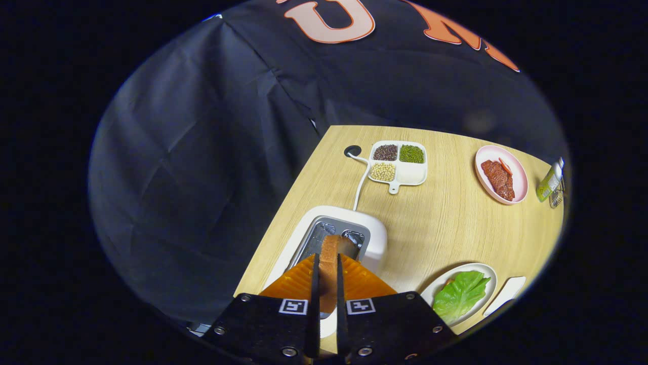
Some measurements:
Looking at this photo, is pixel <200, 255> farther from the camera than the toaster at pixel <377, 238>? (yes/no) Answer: yes
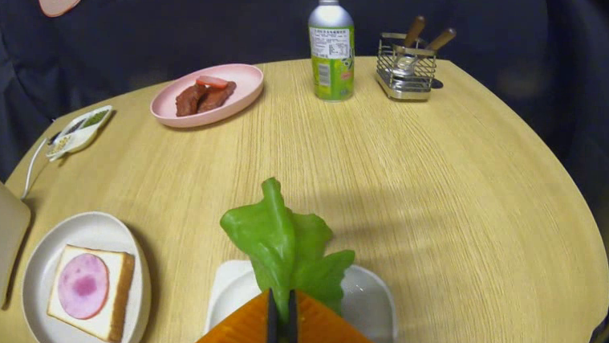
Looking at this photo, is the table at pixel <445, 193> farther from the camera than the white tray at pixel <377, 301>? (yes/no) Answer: yes
